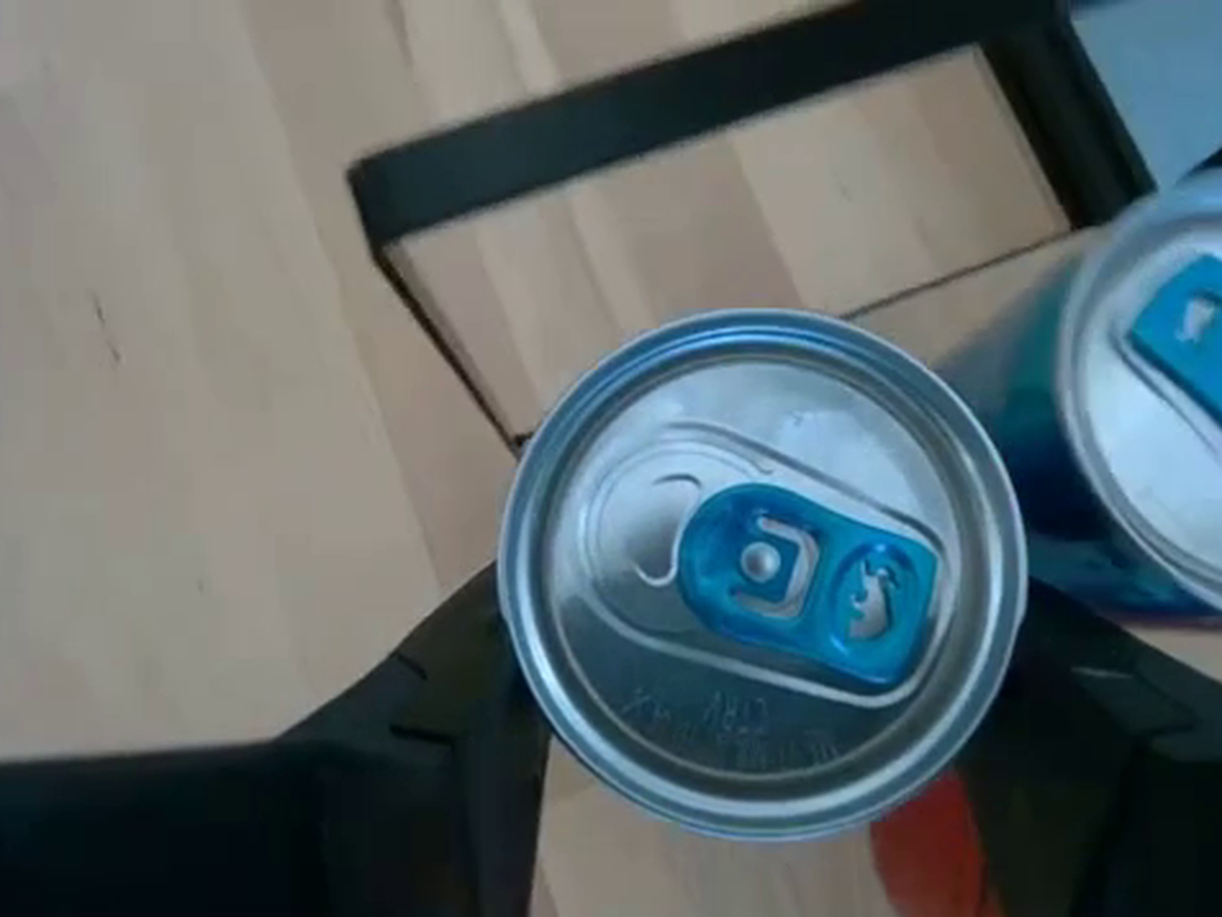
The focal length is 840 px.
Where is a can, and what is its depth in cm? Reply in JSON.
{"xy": [766, 535], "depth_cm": 8.2}
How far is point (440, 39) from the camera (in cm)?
28.8
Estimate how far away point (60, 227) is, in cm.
27.0
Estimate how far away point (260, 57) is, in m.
0.28
